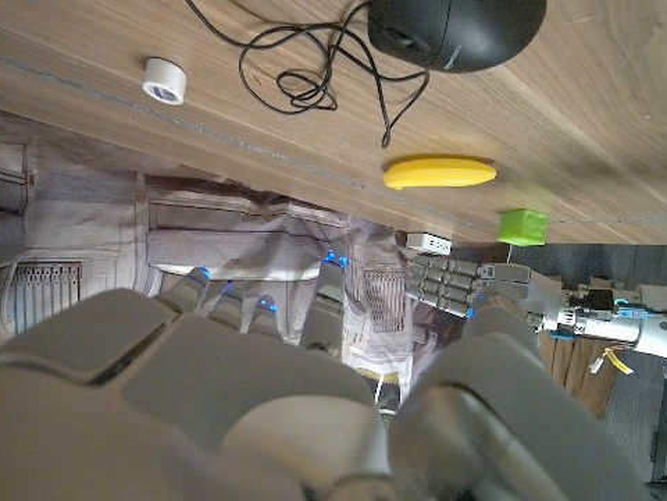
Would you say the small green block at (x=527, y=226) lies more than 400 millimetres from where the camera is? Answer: yes
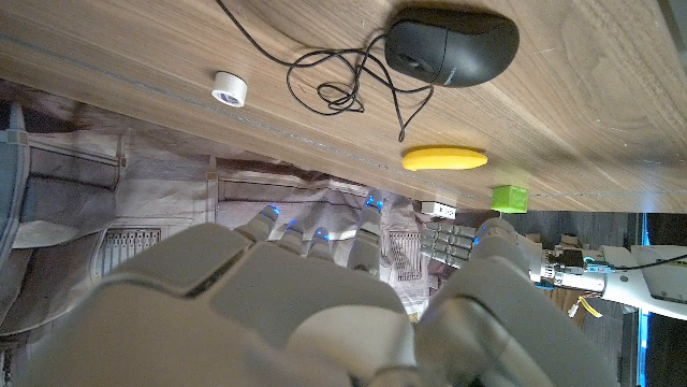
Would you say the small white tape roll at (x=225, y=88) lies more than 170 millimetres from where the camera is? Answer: yes
